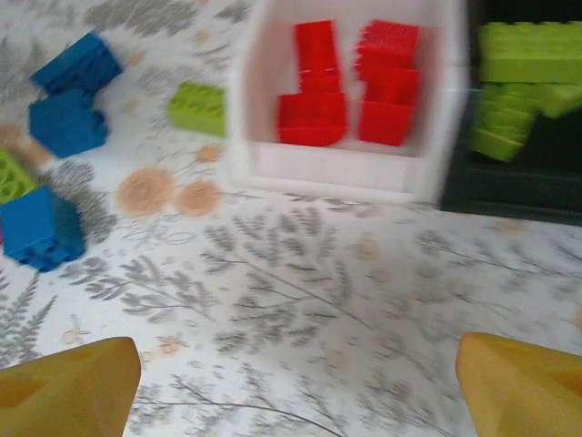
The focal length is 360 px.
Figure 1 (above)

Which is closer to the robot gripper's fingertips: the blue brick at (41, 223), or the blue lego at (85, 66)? blue brick
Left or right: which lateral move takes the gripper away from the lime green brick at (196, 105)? right
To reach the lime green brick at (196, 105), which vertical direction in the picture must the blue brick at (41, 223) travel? up
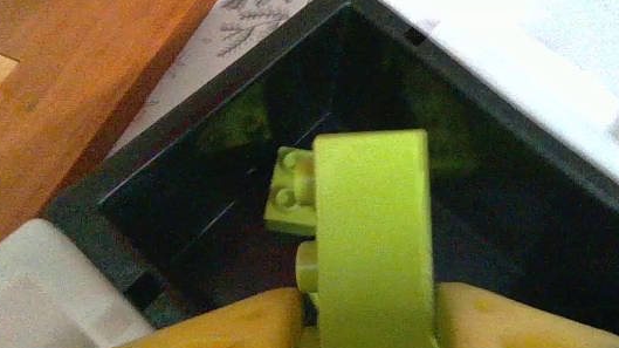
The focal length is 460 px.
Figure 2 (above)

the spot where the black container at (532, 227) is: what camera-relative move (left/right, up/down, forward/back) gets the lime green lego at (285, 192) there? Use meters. 0.096 to the right, then 0.013 down, then 0.005 back
